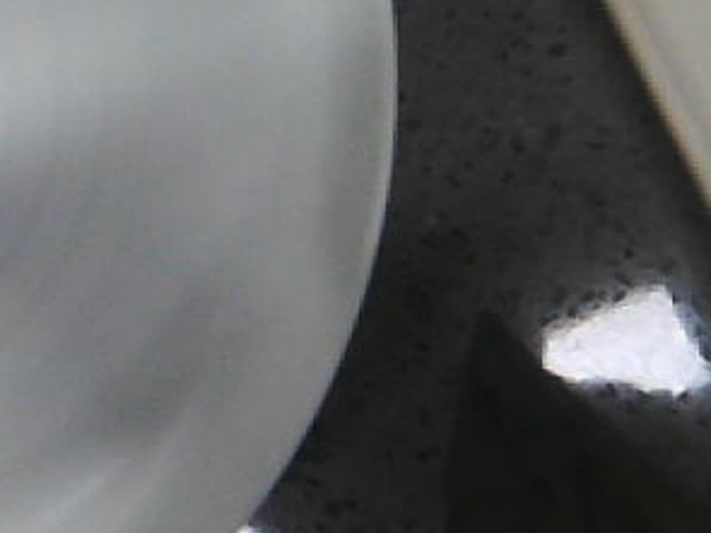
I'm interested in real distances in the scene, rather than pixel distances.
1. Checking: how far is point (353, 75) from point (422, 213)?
23 mm
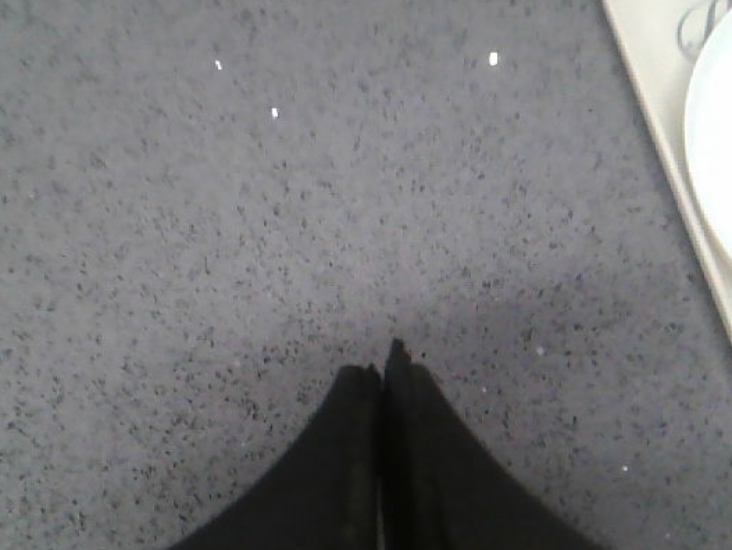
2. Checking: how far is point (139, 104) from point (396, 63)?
123 mm
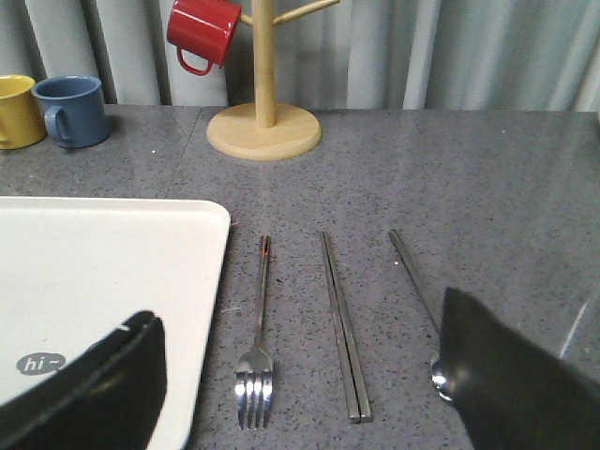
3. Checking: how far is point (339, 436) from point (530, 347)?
225 mm
